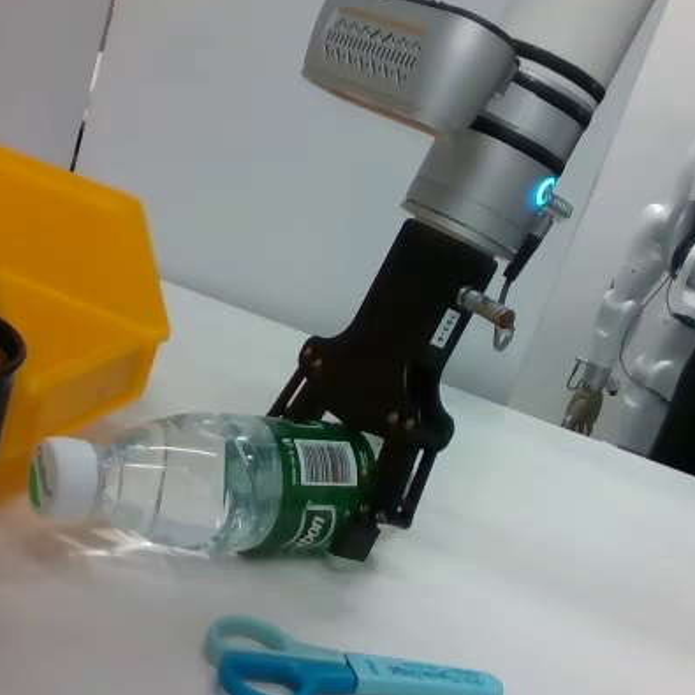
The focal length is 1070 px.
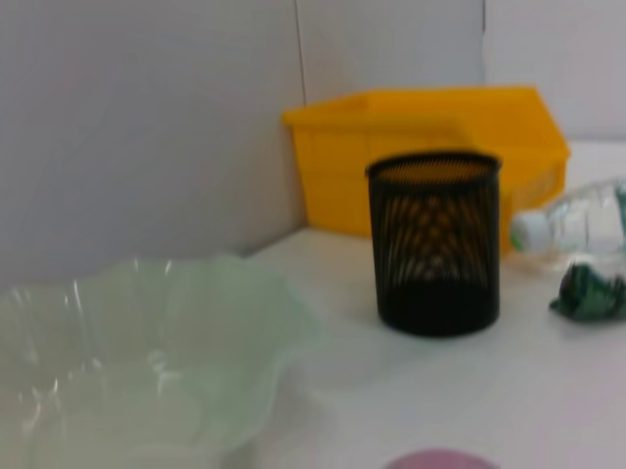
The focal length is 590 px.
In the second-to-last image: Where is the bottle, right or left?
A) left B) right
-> A
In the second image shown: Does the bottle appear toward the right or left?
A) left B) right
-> B
